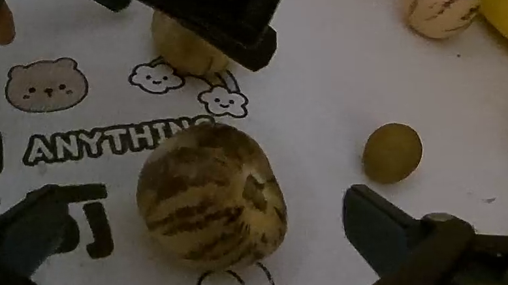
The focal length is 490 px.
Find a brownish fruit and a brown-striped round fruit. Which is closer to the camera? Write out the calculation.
Brownish fruit: pixel (394, 147), depth ≈ 21.0 cm
Brown-striped round fruit: pixel (209, 197), depth ≈ 14.6 cm
Comparison: 14.6 < 21.0
Closer to the camera: brown-striped round fruit
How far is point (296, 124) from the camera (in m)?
0.24
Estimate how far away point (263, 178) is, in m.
0.16
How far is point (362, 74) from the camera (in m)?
0.27
